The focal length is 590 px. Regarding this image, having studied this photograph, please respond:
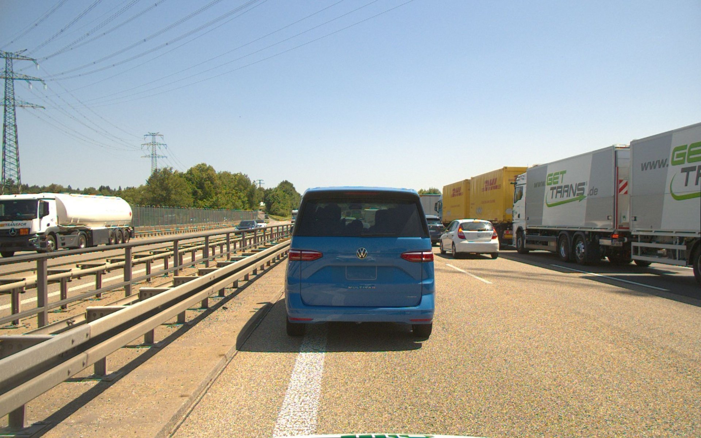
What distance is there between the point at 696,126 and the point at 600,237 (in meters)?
6.10

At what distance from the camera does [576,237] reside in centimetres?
2109

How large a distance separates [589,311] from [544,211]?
562 inches

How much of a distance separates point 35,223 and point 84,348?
3039 centimetres

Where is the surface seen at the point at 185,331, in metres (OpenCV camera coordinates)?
(-2.17, 1.41, 7.49)

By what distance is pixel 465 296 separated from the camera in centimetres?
1164

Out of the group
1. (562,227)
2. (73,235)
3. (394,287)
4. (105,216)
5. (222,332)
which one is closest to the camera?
(394,287)

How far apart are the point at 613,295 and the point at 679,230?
3.59 metres

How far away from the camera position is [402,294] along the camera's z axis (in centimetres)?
693

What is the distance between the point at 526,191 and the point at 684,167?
11.7 m

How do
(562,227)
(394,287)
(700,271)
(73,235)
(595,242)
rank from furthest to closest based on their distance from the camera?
1. (73,235)
2. (562,227)
3. (595,242)
4. (700,271)
5. (394,287)

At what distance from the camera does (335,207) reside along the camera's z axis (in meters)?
7.13

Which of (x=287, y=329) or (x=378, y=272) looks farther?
(x=287, y=329)

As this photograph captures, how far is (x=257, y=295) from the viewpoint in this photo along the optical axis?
10.9 metres

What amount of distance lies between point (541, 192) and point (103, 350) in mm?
21819

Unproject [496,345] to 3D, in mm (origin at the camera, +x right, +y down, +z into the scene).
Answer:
(1696, 1504, 7143)

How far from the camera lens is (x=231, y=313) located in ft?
29.2

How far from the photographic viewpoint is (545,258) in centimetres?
2278

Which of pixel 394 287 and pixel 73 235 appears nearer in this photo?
pixel 394 287

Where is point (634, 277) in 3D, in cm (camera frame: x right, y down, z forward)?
(729, 156, 1544)

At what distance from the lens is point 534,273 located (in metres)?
16.6

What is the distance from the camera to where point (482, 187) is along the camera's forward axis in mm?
34409

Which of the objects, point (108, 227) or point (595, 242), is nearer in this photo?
point (595, 242)
